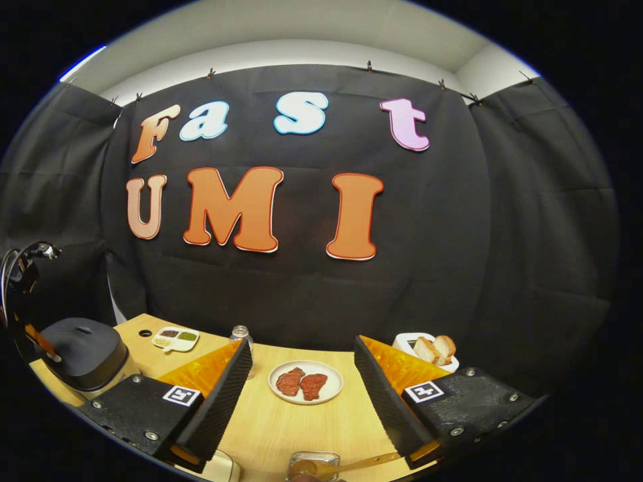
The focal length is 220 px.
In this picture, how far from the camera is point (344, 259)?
27.1in.
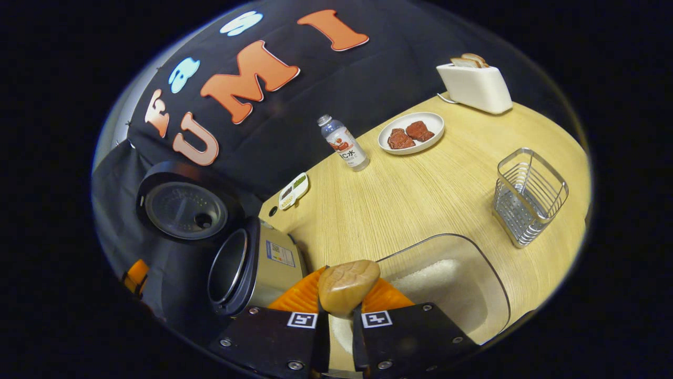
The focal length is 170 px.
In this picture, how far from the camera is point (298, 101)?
21.6in.
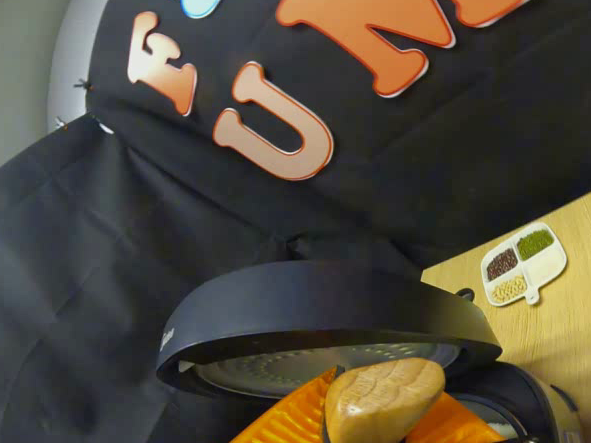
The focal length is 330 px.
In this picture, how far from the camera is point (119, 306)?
30.9in.
